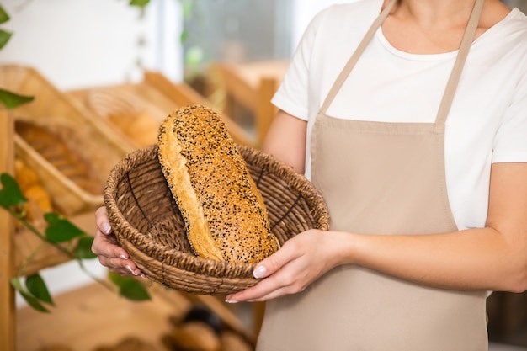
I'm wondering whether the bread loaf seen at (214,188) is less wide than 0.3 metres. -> yes
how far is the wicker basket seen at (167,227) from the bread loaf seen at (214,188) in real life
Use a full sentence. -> The straight-line distance between the bread loaf seen at (214,188) and the wicker basket seen at (167,227) is 0.15 metres.
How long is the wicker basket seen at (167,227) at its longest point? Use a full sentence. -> Lengthwise, the wicker basket seen at (167,227) comes in at around 0.34 metres.
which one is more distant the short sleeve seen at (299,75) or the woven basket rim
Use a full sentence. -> Of the short sleeve seen at (299,75) and the woven basket rim, the more distant from the viewpoint is the short sleeve.
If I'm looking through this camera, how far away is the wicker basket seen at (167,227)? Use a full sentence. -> The wicker basket seen at (167,227) is at a depth of 1.66 metres.
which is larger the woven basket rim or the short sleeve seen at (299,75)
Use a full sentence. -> Regardless of how they appear in the image, the bigger of the woven basket rim and the short sleeve seen at (299,75) is the woven basket rim.
